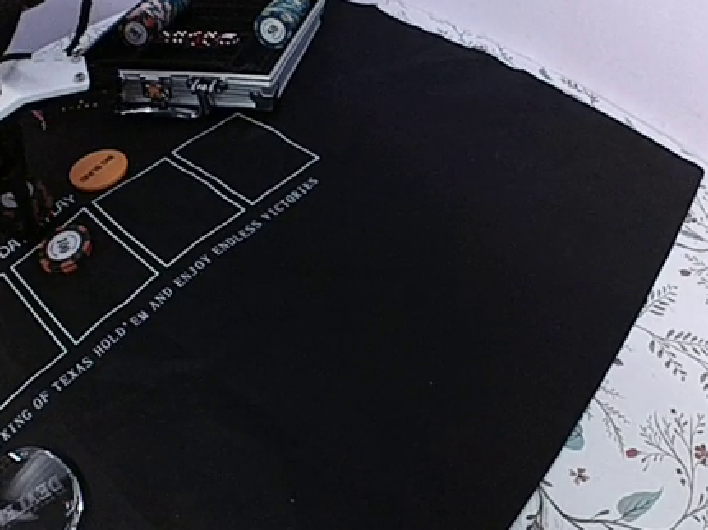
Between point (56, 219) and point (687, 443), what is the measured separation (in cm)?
45.1

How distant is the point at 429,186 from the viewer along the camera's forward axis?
1.340ft

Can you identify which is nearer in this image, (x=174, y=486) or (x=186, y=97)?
(x=174, y=486)

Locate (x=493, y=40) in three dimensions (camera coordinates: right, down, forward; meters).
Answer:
(0.153, -0.254, 0.579)

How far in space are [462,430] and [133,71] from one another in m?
0.39

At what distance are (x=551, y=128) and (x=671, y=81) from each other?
0.455 feet

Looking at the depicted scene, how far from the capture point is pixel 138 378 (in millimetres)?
296

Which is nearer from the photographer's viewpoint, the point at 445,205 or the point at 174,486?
the point at 174,486

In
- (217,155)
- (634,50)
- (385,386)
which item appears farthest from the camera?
(634,50)

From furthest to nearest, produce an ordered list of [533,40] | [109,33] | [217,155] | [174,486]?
[533,40], [109,33], [217,155], [174,486]

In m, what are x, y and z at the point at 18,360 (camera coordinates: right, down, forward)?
(-0.206, 0.055, 0.297)

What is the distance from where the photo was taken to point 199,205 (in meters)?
0.39

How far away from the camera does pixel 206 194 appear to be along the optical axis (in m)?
0.39

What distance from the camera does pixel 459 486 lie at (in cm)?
26.3

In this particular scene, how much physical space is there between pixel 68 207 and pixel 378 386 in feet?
0.87

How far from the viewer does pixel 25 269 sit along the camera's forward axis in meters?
0.34

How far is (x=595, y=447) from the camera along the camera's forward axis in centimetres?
28.0

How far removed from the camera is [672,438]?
0.28 m

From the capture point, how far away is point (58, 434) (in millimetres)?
269

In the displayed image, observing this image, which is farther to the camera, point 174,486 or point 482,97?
point 482,97

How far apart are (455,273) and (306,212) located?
0.362 feet

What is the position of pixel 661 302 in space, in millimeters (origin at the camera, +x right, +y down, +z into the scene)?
(214, 24, 349)

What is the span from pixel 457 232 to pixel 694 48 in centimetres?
30.1
